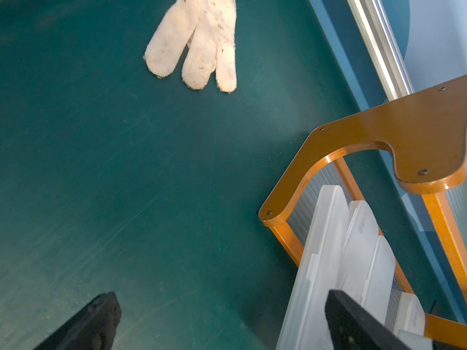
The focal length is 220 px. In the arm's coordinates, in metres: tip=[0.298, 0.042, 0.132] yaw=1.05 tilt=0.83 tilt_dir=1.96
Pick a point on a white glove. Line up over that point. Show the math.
White glove: at (201, 14)
Spot straight below the gripper: (148, 251)
Offset right in the picture ≈ 0.042 m
Offset up in the picture ≈ 0.229 m
Picture right, in the arm's axes = (cos(yaw), sin(yaw)) = (cos(1.05), sin(1.05)) = (0.498, 0.867)
Picture up, in the arm's axes = (-sin(yaw), cos(yaw)) = (-0.867, 0.498)
Move = offset right × picture right + offset up × picture up = 0.042 × (0.498, 0.867) + 0.229 × (-0.867, 0.498) = (-0.178, 0.150) m
Goal = tip + move = (0.298, 0.042) + (-0.178, 0.150) = (0.120, 0.192) m
Distance to move = √((-0.178)² + 0.150²) = 0.233 m
Lined up to begin with (within 0.02 m)? 0.233 ≥ 0.02, so no
